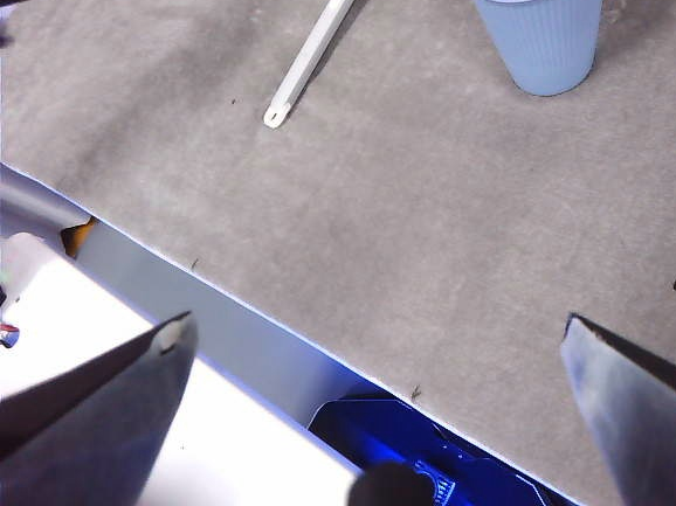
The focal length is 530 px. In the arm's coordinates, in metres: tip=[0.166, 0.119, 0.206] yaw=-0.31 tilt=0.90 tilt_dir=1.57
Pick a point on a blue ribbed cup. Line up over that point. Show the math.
Blue ribbed cup: at (552, 2)
Where the gripper would land: (501, 420)
Offset right in the image: about 0.060 m
Offset up in the image: about 0.187 m
Image right, in the arm's axes = (cos(yaw), sin(yaw)) = (cos(-0.31), sin(-0.31)) = (0.952, -0.305)
Image up, in the arm's axes = (-sin(yaw), cos(yaw)) = (0.305, 0.952)
Move = offset right * image right + offset up * image up = 0.060 * (0.952, -0.305) + 0.187 * (0.305, 0.952) = (0.114, 0.160) m
Goal = tip + move = (0.166, 0.119) + (0.114, 0.160) = (0.280, 0.279) m
Distance to move = sqrt(0.114^2 + 0.160^2) = 0.196 m
Lined up to begin with (within 0.02 m)? 0.196 >= 0.02, so no
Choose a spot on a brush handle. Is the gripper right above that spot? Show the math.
Brush handle: at (289, 90)
Where the gripper would land: (501, 420)
Offset right in the image: about -0.153 m
Offset up in the image: about 0.268 m
Image right, in the arm's axes = (cos(yaw), sin(yaw)) = (cos(-0.31), sin(-0.31)) = (0.952, -0.305)
Image up, in the arm's axes = (-sin(yaw), cos(yaw)) = (0.305, 0.952)
Move = offset right * image right + offset up * image up = -0.153 * (0.952, -0.305) + 0.268 * (0.305, 0.952) = (-0.064, 0.302) m
Goal = tip + move = (0.166, 0.119) + (-0.064, 0.302) = (0.102, 0.421) m
Distance to move = sqrt((-0.064)^2 + 0.302^2) = 0.309 m
Lined up (within 0.02 m)? 0.309 >= 0.02, so no
